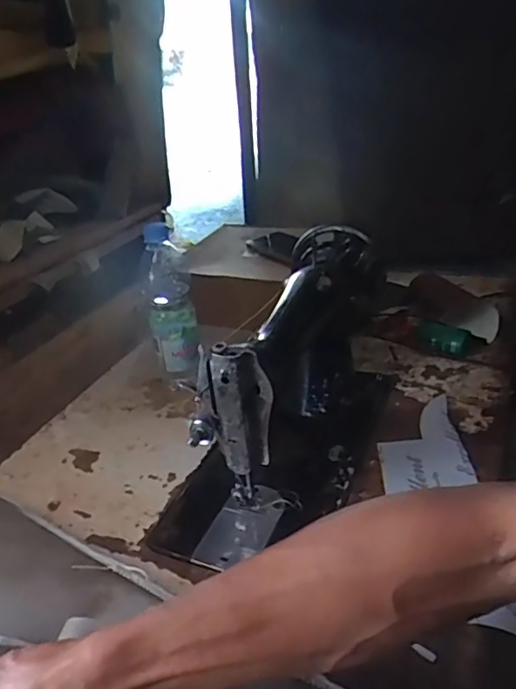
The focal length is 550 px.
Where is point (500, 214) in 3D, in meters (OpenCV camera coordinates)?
(0.467, -0.249, 1.066)

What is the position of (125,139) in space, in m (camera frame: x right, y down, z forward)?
(-0.272, -0.420, 1.132)

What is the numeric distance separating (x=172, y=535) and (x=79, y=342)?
1.772 ft

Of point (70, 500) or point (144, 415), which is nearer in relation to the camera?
point (70, 500)

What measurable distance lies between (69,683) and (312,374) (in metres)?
0.464

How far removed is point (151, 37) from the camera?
41.15 inches

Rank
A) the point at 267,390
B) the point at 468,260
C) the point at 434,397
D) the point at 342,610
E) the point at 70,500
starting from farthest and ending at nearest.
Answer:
the point at 468,260 > the point at 434,397 > the point at 70,500 > the point at 267,390 > the point at 342,610

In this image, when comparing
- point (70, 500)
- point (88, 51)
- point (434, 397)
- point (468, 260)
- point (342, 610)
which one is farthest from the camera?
point (468, 260)

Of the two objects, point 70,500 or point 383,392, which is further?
point 383,392

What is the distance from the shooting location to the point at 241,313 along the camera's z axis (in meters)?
0.952

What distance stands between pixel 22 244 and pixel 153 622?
2.532 ft

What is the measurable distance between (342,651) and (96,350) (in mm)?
815

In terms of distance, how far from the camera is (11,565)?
49.9cm

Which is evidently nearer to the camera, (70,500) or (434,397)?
(70,500)

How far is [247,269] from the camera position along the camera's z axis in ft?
3.105

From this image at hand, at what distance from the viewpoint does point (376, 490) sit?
1.987ft

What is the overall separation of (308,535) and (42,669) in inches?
6.48

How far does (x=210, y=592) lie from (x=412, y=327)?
0.647m

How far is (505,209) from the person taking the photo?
1.051 m

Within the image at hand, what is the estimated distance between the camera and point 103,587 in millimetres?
465

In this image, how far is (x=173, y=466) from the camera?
665 millimetres

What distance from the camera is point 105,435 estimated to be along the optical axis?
73.2 centimetres

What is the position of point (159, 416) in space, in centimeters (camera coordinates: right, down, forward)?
(-13.4, 9.8, 75.8)
